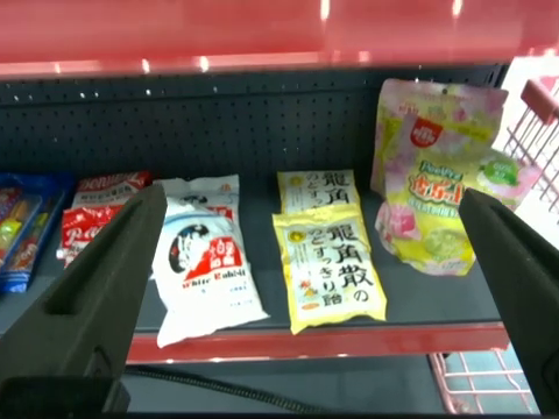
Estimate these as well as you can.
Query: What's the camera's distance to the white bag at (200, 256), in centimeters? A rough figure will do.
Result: 44 centimeters
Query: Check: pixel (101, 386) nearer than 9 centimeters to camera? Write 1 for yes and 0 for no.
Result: 1
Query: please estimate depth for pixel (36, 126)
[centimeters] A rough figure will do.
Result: 51 centimeters
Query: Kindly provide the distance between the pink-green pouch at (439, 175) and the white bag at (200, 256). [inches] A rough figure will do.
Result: 11 inches
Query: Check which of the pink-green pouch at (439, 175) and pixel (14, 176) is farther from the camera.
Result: pixel (14, 176)
